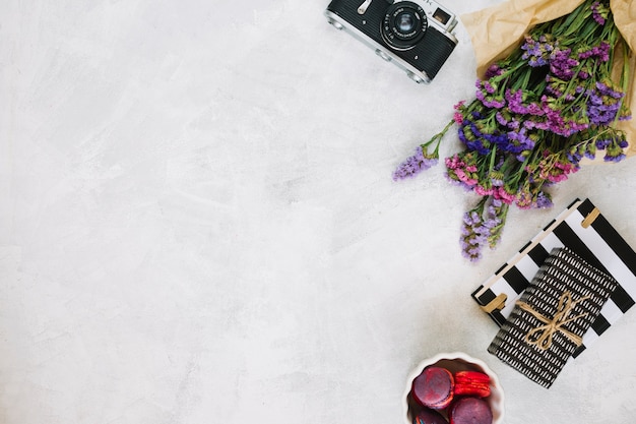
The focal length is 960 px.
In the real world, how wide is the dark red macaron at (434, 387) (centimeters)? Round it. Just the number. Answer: 5
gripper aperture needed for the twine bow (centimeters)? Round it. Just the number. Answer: 8
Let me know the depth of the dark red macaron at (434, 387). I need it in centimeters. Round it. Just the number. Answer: 107
